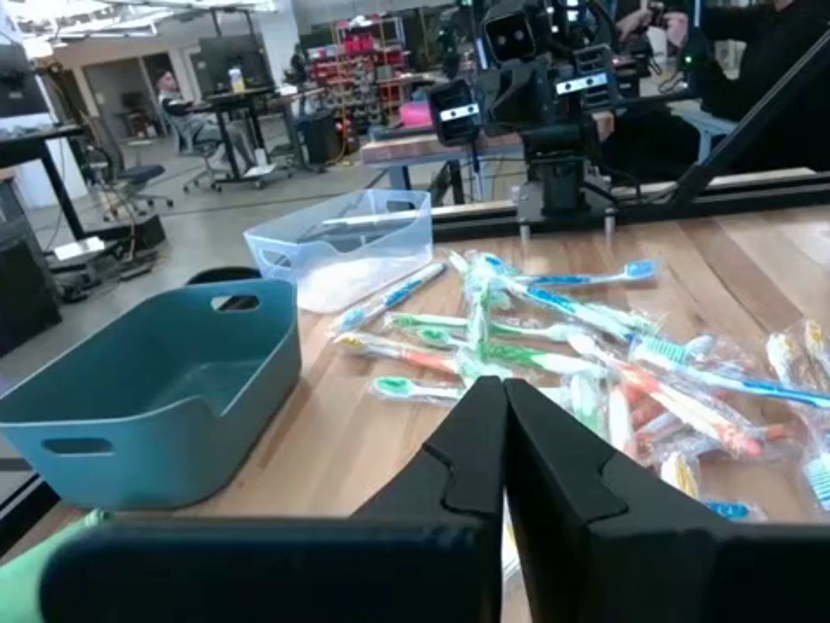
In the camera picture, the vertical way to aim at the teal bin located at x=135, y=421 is down.
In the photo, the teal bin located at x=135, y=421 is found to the left of the gripper.
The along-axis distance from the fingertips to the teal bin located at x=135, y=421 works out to 17.2 cm.
